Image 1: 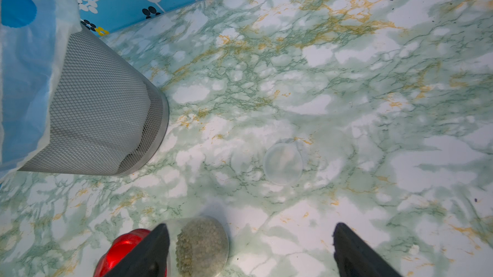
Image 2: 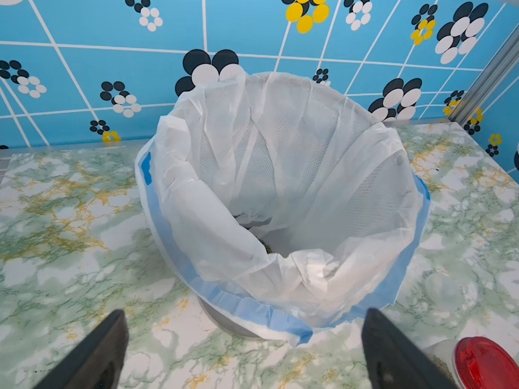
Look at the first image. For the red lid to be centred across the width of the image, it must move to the right.
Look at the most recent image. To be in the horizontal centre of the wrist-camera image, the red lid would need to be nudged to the left.
